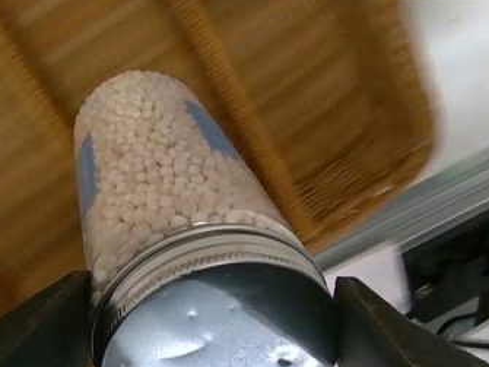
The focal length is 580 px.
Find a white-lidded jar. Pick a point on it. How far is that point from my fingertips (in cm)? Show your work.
Where the fingertips would meet: at (213, 288), depth ≈ 14.9 cm
White-lidded jar: at (213, 320), depth ≈ 12.3 cm
Ahead = object depth − fingertip depth = 12.3 − 14.9 = -2.6 cm
Right of the fingertips ≈ 0.1 cm
Down from the fingertips ≈ 0.4 cm
Distance = √(ahead² + right² + down²) = √((-2.6)² + 0.1² + 0.4²) = 2.6 cm
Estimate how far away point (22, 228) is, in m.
0.347
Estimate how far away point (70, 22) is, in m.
0.314
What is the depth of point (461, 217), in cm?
45.5
